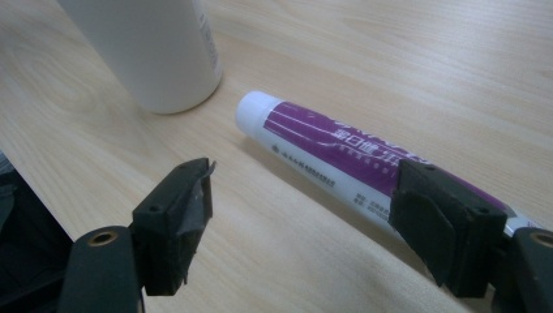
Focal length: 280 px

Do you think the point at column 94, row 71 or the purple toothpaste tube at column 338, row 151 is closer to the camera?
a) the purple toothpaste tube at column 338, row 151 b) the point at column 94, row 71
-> a)
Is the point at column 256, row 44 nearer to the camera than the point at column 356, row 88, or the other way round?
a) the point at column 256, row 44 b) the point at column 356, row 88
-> b)
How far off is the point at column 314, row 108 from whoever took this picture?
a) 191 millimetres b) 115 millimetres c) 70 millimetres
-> a)
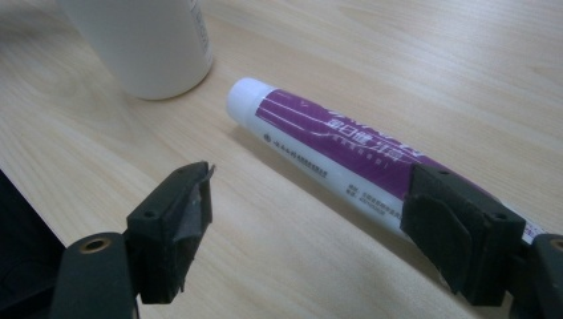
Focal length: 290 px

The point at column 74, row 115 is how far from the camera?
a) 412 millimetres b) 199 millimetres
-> b)
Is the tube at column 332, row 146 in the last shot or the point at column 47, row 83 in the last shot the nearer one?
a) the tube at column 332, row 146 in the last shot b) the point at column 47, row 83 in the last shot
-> a)
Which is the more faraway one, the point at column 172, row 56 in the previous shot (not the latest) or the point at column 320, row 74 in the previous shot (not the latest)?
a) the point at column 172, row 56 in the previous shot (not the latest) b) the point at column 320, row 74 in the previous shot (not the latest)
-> b)
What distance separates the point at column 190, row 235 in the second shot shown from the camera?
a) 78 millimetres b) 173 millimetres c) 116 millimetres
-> a)
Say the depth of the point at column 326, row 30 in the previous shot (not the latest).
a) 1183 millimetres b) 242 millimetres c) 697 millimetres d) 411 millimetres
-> b)
